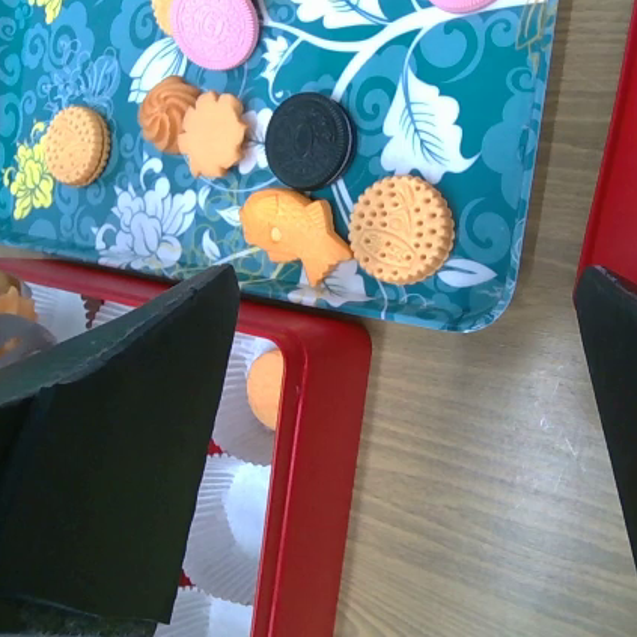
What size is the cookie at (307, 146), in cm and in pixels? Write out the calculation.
True span ~ 4.5 cm
Opposite edges: (288, 186), (331, 99)
Apparent span = sqrt((331 - 288)**2 + (186 - 99)**2) = 97 px
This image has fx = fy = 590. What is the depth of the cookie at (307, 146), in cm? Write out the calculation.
Depth = focal length * true span / apparent span = 590 * 4.5 / 97 = 27.4 cm
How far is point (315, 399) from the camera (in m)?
0.237
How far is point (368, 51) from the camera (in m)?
0.276
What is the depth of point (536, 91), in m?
0.233
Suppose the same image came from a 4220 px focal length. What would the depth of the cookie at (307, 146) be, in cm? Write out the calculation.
Depth = focal length * true span / apparent span = 4220 * 4.5 / 97 = 195.8 cm
